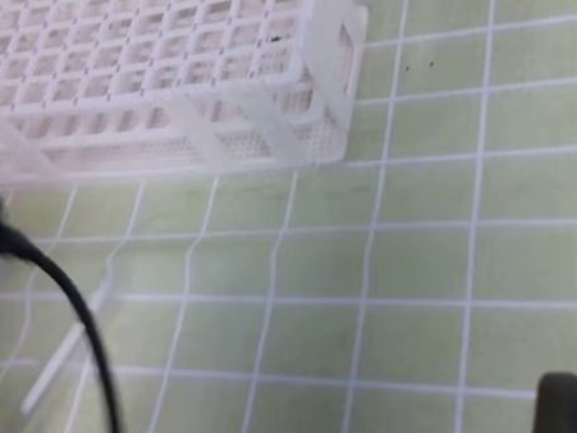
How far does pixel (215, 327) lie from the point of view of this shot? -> 0.375 m or so.
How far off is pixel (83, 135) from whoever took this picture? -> Approximately 0.424 m.
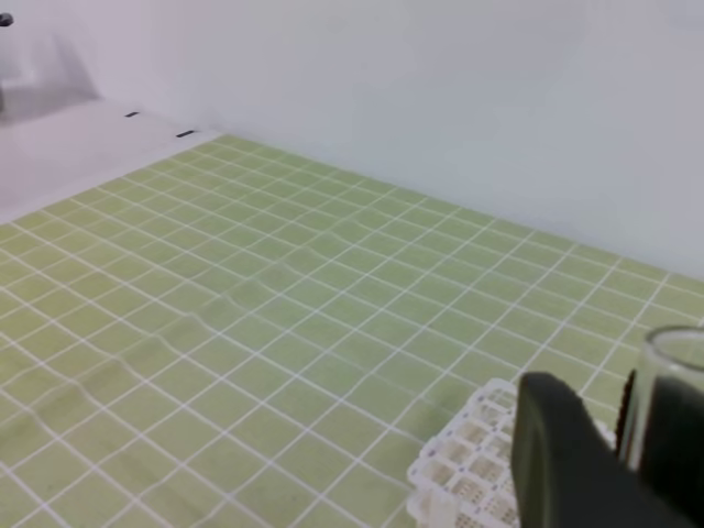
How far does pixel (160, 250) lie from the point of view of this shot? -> 0.724 m or so.
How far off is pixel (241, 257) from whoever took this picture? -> Approximately 0.707 m.
